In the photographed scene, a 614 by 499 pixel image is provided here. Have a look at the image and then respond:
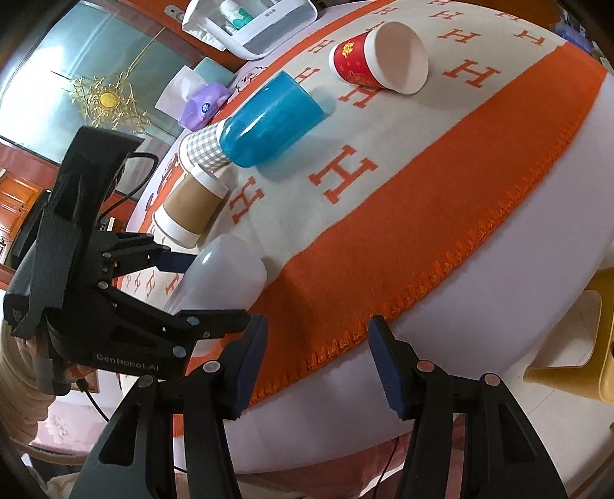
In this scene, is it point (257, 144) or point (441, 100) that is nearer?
point (441, 100)

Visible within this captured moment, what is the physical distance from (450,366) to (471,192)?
0.103 m

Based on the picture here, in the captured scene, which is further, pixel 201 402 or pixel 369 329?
pixel 369 329

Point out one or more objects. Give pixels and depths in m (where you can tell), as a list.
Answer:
- tissue pack (202, 103): 0.442 m
- red cup (378, 57)

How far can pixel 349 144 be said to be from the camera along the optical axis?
0.186 m

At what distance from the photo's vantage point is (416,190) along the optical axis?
140mm

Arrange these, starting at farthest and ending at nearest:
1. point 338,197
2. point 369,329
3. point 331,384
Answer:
point 338,197
point 331,384
point 369,329

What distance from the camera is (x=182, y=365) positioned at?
0.090m

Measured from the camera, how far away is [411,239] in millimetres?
132

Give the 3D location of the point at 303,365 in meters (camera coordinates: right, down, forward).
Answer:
(-0.003, 0.078, 0.146)

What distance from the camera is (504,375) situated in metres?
0.079

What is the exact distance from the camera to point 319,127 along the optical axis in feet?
0.716

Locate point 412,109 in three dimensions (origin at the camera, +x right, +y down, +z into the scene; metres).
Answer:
(0.088, -0.122, 0.161)

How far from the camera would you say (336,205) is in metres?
0.173

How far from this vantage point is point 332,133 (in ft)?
0.668

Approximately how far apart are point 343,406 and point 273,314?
0.284ft

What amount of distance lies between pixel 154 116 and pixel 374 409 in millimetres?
952
